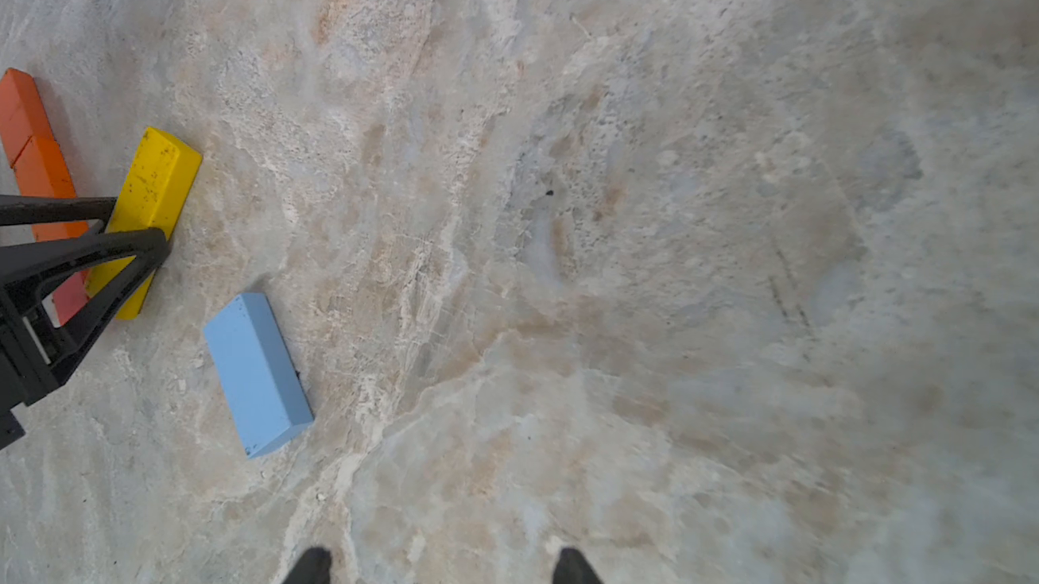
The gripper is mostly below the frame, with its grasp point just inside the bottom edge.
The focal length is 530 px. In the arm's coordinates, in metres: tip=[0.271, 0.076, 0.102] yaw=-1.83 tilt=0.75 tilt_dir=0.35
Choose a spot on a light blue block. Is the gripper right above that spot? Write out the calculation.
Light blue block: pixel (265, 398)
Where the gripper would land: (581, 475)
Gap right in the picture ≈ -0.126 m
Gap up in the picture ≈ 0.019 m
Picture right, in the arm's axes = (cos(yaw), sin(yaw)) = (cos(-1.83), sin(-1.83)) = (-0.256, -0.967)
Picture up, in the arm's axes = (-sin(yaw), cos(yaw)) = (0.967, -0.256)
Move = gap right × picture right + gap up × picture up = -0.126 × (-0.256, -0.967) + 0.019 × (0.967, -0.256) = (0.051, 0.117) m
Goal = tip + move = (0.271, 0.076) + (0.051, 0.117) = (0.322, 0.193) m
Length of the move = √(0.051² + 0.117²) = 0.128 m
Lined up (within 0.02 m)? 0.128 ≥ 0.02, so no
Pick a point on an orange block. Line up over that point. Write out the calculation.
Orange block: pixel (21, 120)
Where the gripper would land: (581, 475)
Gap right in the picture ≈ -0.342 m
Gap up in the picture ≈ 0.170 m
Picture right, in the arm's axes = (cos(yaw), sin(yaw)) = (cos(-1.83), sin(-1.83)) = (-0.256, -0.967)
Picture up, in the arm's axes = (-sin(yaw), cos(yaw)) = (0.967, -0.256)
Move = gap right × picture right + gap up × picture up = -0.342 × (-0.256, -0.967) + 0.170 × (0.967, -0.256) = (0.252, 0.287) m
Goal = tip + move = (0.271, 0.076) + (0.252, 0.287) = (0.523, 0.363) m
Length of the move = √(0.252² + 0.287²) = 0.382 m
Already lined up (within 0.02 m)? 0.382 ≥ 0.02, so no
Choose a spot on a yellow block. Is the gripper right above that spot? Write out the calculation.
Yellow block: pixel (164, 166)
Where the gripper would land: (581, 475)
Gap right in the picture ≈ -0.200 m
Gap up in the picture ≈ 0.122 m
Picture right, in the arm's axes = (cos(yaw), sin(yaw)) = (cos(-1.83), sin(-1.83)) = (-0.256, -0.967)
Picture up, in the arm's axes = (-sin(yaw), cos(yaw)) = (0.967, -0.256)
Move = gap right × picture right + gap up × picture up = -0.200 × (-0.256, -0.967) + 0.122 × (0.967, -0.256) = (0.169, 0.162) m
Goal = tip + move = (0.271, 0.076) + (0.169, 0.162) = (0.440, 0.238) m
Length of the move = √(0.169² + 0.162²) = 0.234 m
Lined up (within 0.02 m)? 0.234 ≥ 0.02, so no
